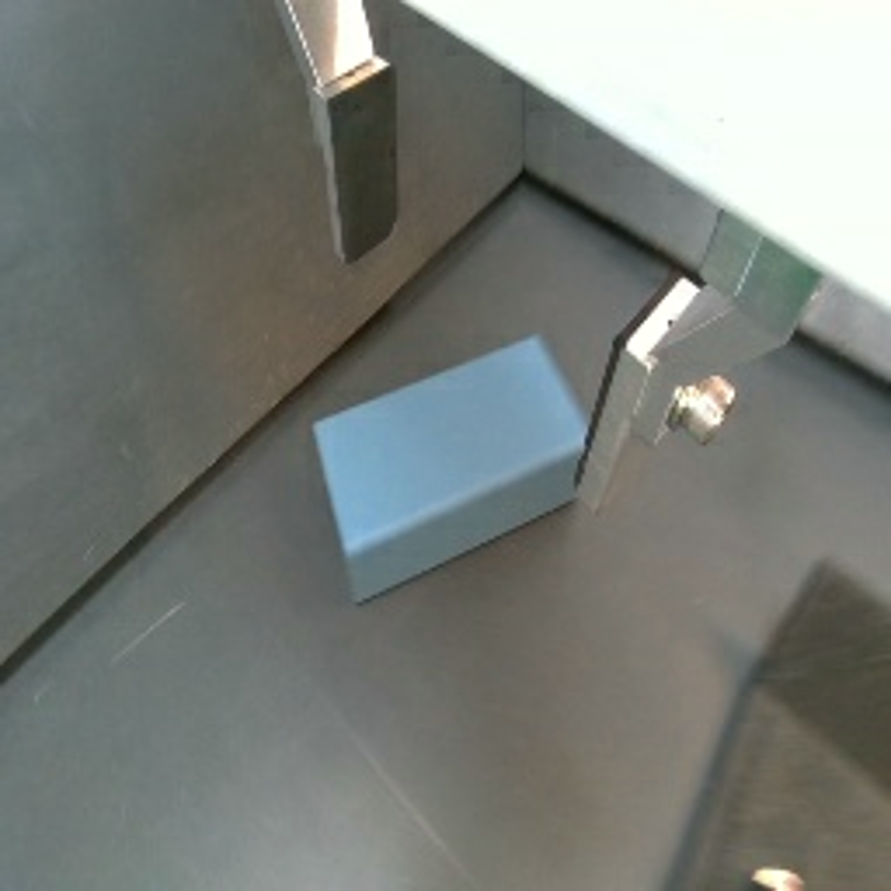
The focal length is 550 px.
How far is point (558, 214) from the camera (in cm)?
33.3
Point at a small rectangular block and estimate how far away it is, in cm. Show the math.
Position in the image: (433, 471)
Edges: (334, 513), (580, 415)
Span in pixels = √((580 - 334)² + (513 - 415)²) = 265 px
Real span ≈ 10.0 cm
Distance from the camera = focal length · real span / span in pixels = 550 · 10.0 / 265 = 20.8 cm
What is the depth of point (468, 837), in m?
0.176
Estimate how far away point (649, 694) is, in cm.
19.7
